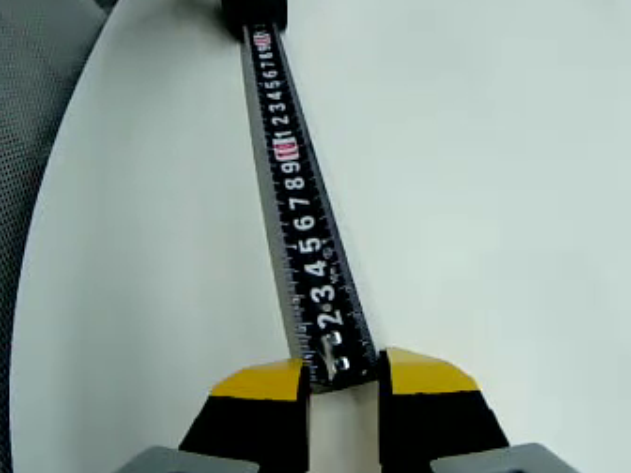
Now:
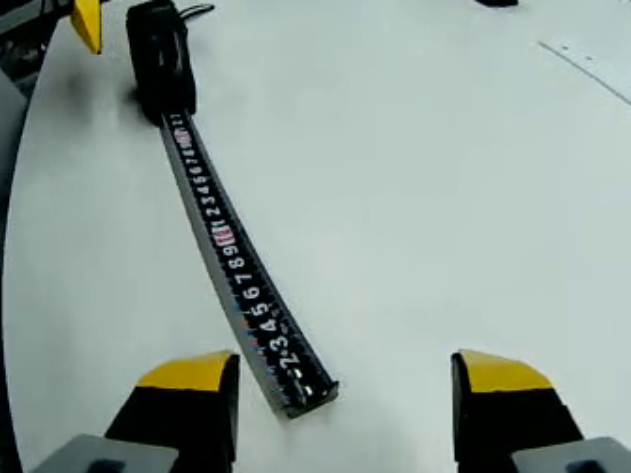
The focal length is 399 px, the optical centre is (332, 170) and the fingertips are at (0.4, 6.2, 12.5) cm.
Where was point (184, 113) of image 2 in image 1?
[272, 27]
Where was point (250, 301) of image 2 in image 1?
[300, 233]
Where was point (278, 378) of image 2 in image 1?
[310, 340]
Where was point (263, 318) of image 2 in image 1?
[312, 257]
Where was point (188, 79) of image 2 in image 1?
out of view
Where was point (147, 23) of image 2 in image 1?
out of view
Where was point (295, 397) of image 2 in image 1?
[324, 370]
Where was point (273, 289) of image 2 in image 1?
[331, 223]
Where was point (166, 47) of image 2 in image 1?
out of view
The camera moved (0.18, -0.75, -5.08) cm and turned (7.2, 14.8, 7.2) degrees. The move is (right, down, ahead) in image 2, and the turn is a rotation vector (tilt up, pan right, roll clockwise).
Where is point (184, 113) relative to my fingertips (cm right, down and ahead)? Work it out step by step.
In image 1: (272, 27)
Lens distortion: too large to triangulate
Depth ≈ 28.9 cm
Right of the camera ≈ -11.3 cm
Down from the camera ≈ -4.4 cm
Offset = (right, down, depth) − fingertips = (-11.3, -4.4, 28.9) − (0.4, 6.2, 12.5) = (-11.7, -10.6, 16.4) cm
Between the fingers? no
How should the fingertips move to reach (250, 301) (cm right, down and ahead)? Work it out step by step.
In image 1: (300, 233)
Lens distortion: too large to triangulate
Depth ≈ 18.0 cm
Right of the camera ≈ -3.9 cm
Down from the camera ≈ 6.2 cm
Offset = (right, down, depth) − fingertips = (-3.9, 6.2, 18.0) − (0.4, 6.2, 12.5) = (-4.3, 0.0, 5.5) cm
Between the fingers? no
